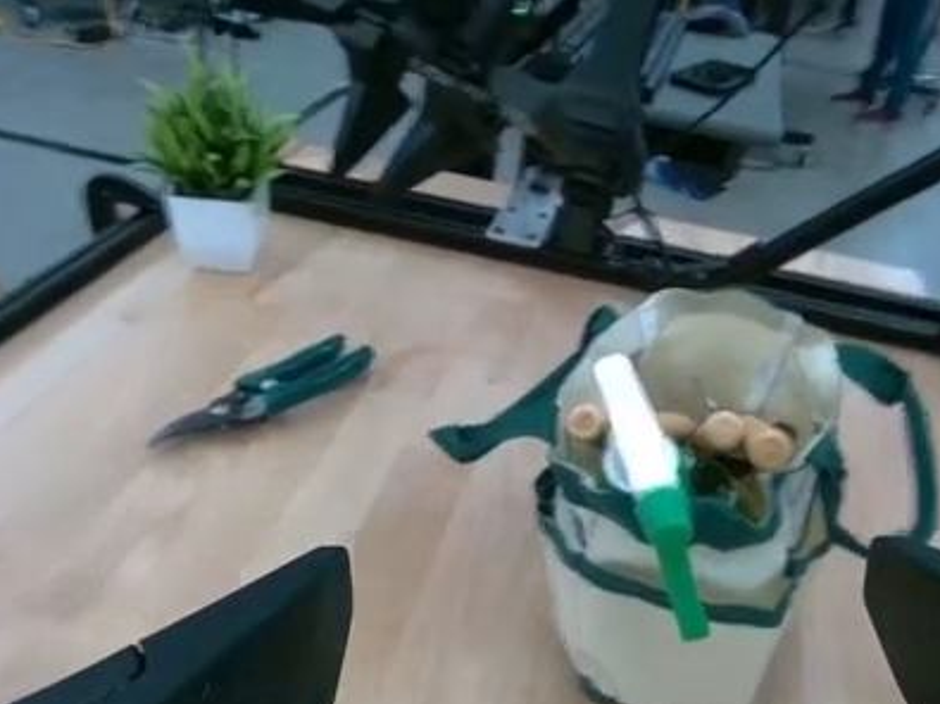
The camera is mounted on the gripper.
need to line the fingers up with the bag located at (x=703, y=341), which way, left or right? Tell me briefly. Easy: right.
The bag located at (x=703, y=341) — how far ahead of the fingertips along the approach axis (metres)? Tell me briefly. 0.324 m along the approach axis.
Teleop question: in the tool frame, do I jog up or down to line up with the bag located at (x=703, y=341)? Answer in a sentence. The gripper should go down.
